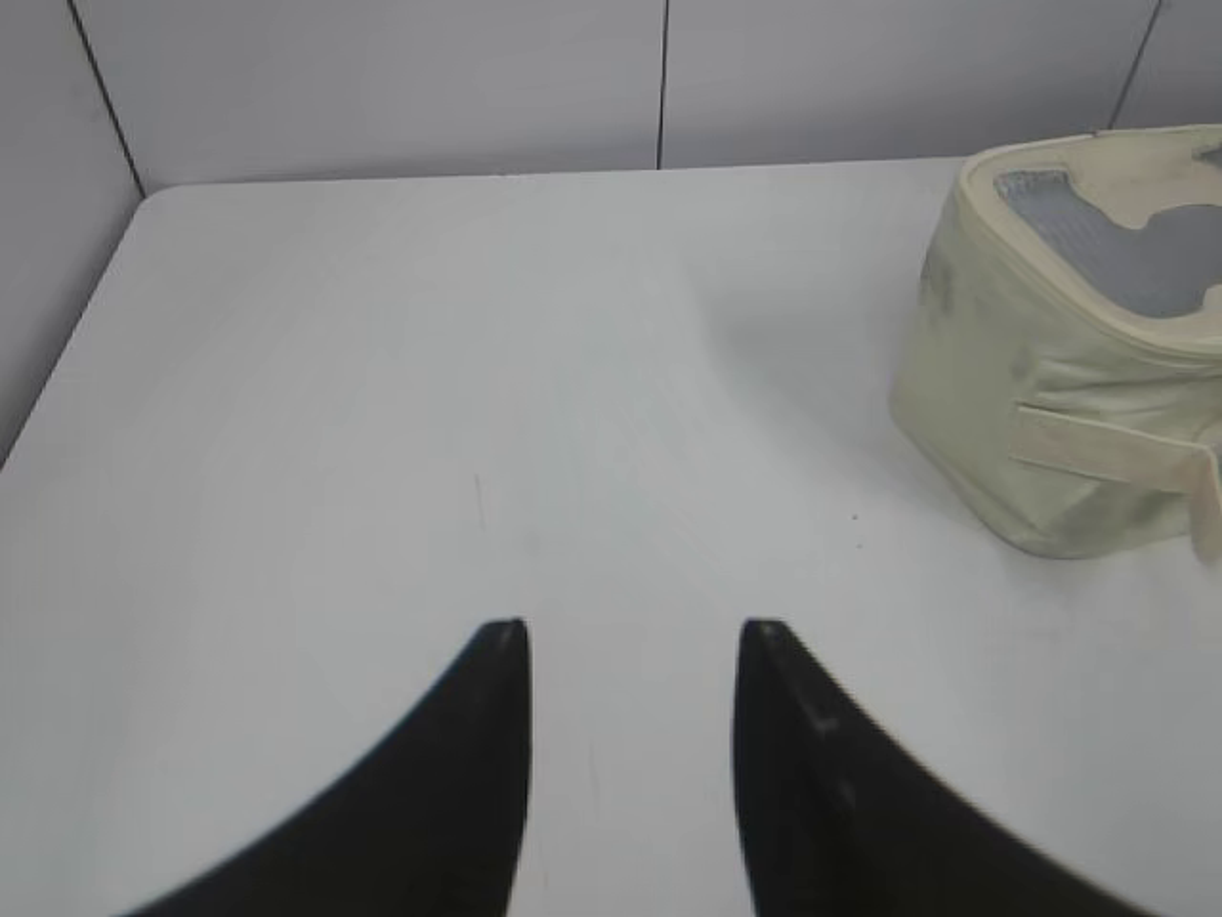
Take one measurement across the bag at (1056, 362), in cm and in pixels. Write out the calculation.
Actual size ~ 19.4 cm
Opposite edges: (1056, 140), (1056, 556)
Apparent size = 556 - 140 = 416 px
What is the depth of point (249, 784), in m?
0.368
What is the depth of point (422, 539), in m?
0.448
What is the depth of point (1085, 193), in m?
0.421
